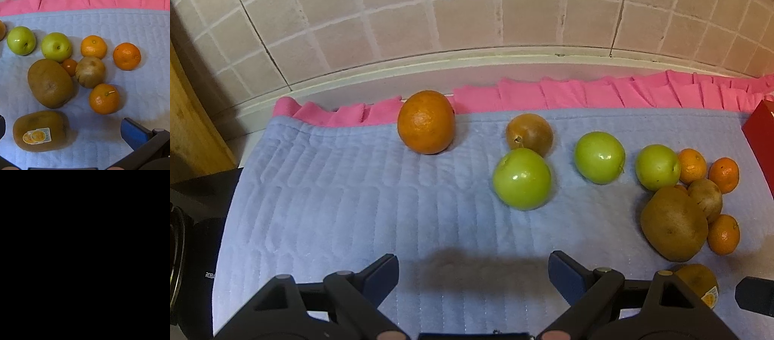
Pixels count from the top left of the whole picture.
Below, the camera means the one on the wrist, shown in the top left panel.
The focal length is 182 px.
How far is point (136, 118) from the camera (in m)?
0.230
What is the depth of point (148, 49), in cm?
27.1
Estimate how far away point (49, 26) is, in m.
0.312
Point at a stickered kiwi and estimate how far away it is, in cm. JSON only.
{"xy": [40, 130], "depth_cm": 19.5}
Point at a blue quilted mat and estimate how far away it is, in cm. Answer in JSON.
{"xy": [147, 24], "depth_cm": 29.0}
